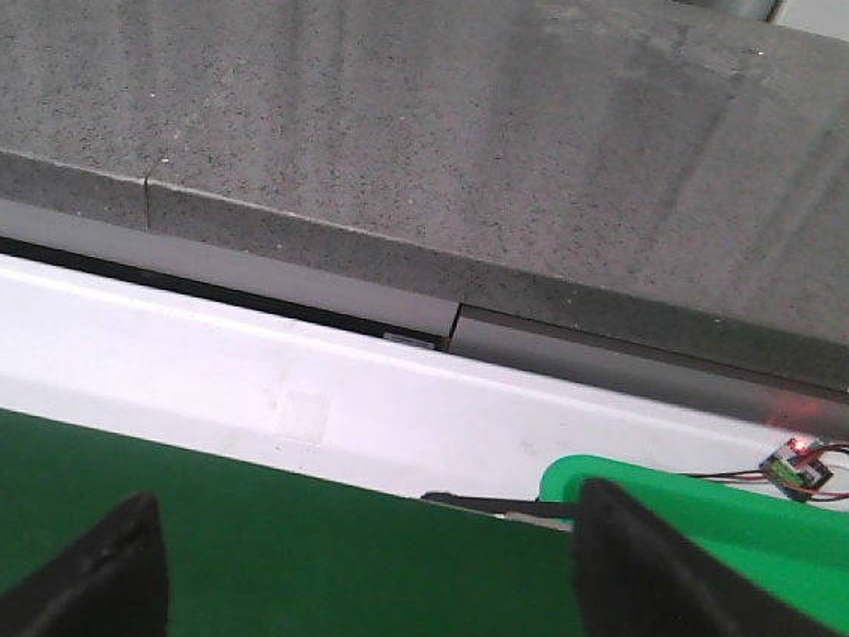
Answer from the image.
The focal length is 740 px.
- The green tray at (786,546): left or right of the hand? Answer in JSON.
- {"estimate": "right"}
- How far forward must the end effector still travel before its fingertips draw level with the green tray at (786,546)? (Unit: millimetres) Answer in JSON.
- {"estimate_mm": 285}
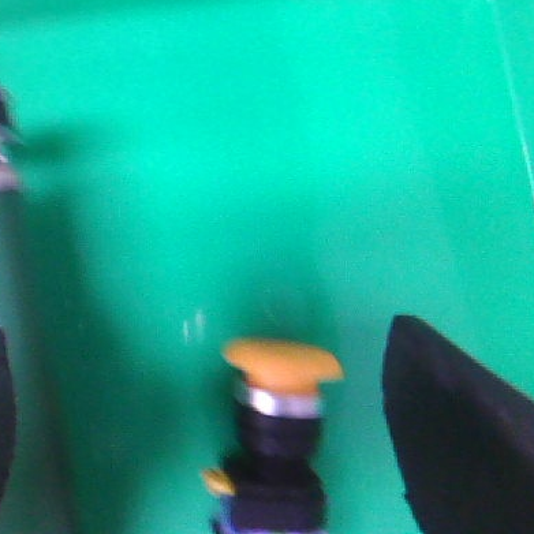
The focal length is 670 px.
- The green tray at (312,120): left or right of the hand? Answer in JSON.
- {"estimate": "right"}
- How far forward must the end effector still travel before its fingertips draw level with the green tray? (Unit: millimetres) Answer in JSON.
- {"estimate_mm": 153}
